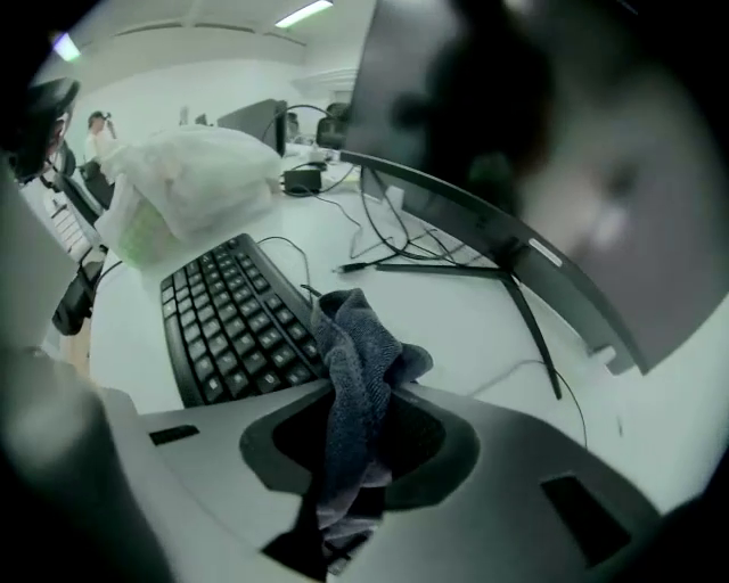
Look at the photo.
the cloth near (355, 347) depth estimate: 9.9 cm
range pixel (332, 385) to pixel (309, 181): 41.4 cm
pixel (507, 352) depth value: 16.8 cm
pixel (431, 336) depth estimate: 17.2 cm
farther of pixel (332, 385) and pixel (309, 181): Pixel (309, 181)
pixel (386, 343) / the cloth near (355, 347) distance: 1.8 cm
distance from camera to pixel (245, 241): 18.5 cm
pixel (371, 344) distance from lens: 9.9 cm
